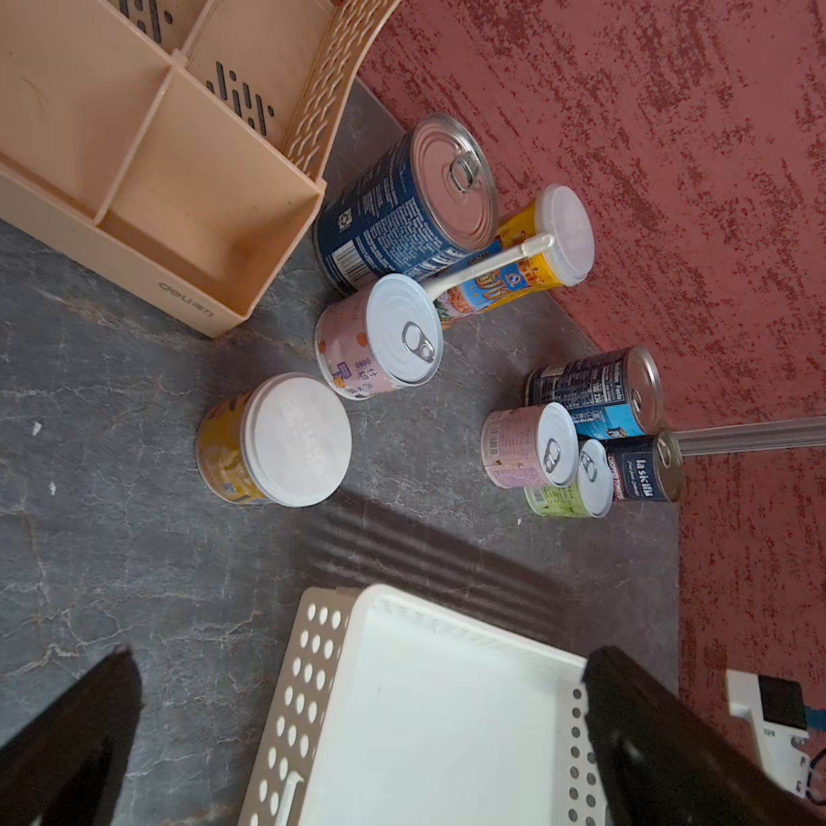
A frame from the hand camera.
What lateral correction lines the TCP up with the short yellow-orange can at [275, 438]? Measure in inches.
left 1.7

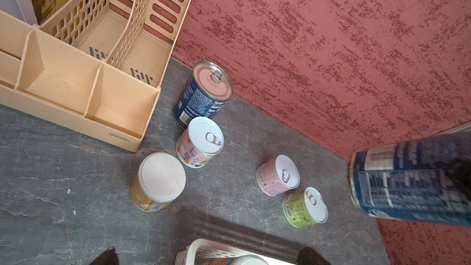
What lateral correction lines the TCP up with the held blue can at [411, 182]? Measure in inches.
right 7.8

